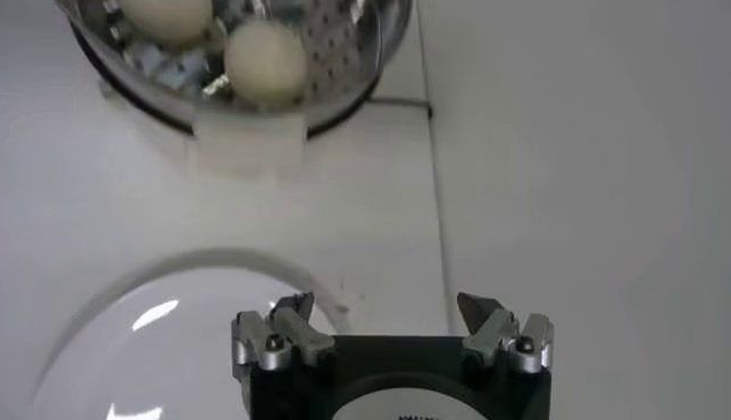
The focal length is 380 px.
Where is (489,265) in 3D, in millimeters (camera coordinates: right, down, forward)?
(153, 68, 460)

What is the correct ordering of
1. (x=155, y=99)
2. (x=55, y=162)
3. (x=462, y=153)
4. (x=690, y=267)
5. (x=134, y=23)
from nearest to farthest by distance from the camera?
(x=690, y=267) → (x=155, y=99) → (x=134, y=23) → (x=55, y=162) → (x=462, y=153)

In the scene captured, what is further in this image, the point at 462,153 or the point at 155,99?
the point at 462,153

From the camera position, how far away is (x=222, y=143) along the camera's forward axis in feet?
0.946

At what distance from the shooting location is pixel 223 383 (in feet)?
1.378

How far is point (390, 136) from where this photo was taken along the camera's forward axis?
1.838 ft

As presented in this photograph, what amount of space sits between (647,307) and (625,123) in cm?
14.2

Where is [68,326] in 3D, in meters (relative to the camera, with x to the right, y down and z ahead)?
(-0.309, 0.121, 0.391)

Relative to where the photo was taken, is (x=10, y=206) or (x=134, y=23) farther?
(x=10, y=206)

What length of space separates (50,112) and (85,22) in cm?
16.9

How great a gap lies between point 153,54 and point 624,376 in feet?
1.569

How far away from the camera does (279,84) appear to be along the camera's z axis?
329 millimetres

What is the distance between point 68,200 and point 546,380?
48.7cm

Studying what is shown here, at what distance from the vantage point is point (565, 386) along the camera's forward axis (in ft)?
1.139

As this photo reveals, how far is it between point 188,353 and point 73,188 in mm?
225

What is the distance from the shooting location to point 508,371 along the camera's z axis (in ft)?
0.489

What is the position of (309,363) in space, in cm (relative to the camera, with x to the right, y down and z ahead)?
(-2.2, 6.0, 14.8)

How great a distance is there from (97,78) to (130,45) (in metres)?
0.170

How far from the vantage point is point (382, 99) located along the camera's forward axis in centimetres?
57.1

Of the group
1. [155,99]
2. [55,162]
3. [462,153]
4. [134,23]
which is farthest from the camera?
[462,153]

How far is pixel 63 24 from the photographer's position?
45.5 cm

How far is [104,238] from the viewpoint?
16.48 inches

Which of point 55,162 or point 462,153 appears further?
point 462,153
